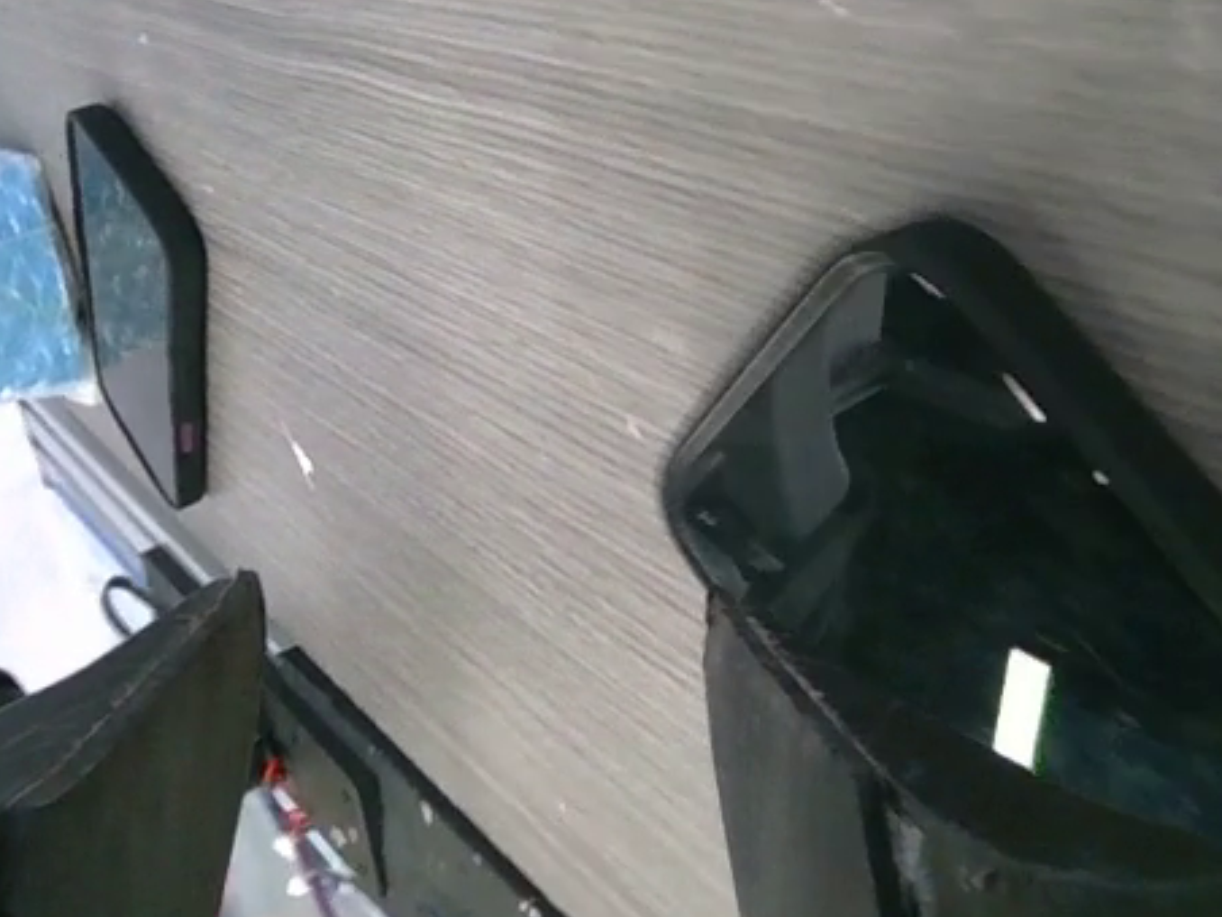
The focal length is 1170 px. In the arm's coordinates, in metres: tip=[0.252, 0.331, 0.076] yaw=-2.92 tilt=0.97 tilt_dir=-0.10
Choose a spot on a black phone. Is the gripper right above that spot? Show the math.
Black phone: pixel (133, 220)
Going straight down, the gripper lands at: (760, 480)
Offset right in the image ≈ -0.247 m
Offset up in the image ≈ -0.043 m, ignoring height (the point only appears above the landing spot because of the viewpoint)
Image right, in the arm's axes = (cos(yaw), sin(yaw)) = (cos(-2.92), sin(-2.92)) = (-0.976, -0.220)
Image up, in the arm's axes = (-sin(yaw), cos(yaw)) = (0.220, -0.976)
Move = offset right × image right + offset up × image up = -0.247 × (-0.976, -0.220) + (-0.043) × (0.220, -0.976) = (0.232, 0.096) m
Goal = tip + move = (0.252, 0.331) + (0.232, 0.096) = (0.484, 0.427) m
Length of the move = √(0.232² + 0.096²) = 0.251 m
Lined up (within 0.02 m)? 0.251 ≥ 0.02, so no
